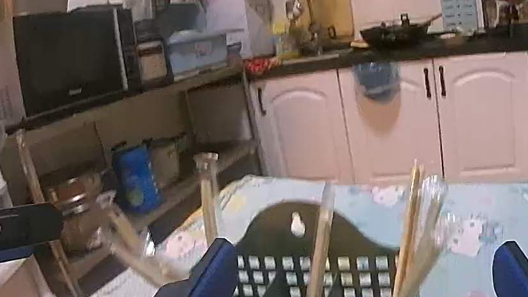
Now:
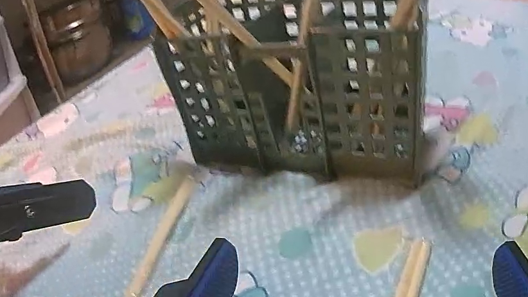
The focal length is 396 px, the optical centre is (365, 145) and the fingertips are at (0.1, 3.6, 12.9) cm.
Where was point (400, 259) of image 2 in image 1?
out of view
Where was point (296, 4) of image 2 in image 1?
[297, 275]
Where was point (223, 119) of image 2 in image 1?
out of view
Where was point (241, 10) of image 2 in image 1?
[247, 274]
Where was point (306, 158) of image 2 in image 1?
out of view
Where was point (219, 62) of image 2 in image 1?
out of view
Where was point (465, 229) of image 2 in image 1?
out of view
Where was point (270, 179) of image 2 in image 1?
out of view
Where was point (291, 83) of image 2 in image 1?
out of view
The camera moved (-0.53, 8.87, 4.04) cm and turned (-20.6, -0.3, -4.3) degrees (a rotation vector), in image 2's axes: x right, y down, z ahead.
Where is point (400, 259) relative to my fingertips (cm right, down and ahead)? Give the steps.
Match in image 1: out of view, so can't triangulate
Estimated depth: about 20.9 cm
Right of the camera: about 1.9 cm
Down from the camera: about 6.2 cm
Offset = (right, down, depth) - fingertips = (1.9, 6.2, 20.9) - (0.1, 3.6, 12.9) = (1.8, 2.6, 8.0) cm
Is that point where the fingertips would close? no
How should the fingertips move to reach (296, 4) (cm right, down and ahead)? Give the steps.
Match in image 1: (297, 275)
Lens distortion: too large to triangulate
Estimated depth: about 27.3 cm
Right of the camera: about -5.1 cm
Down from the camera: about -10.3 cm
Offset = (right, down, depth) - fingertips = (-5.1, -10.3, 27.3) - (0.1, 3.6, 12.9) = (-5.2, -13.9, 14.4) cm
Is that point where the fingertips would close? no
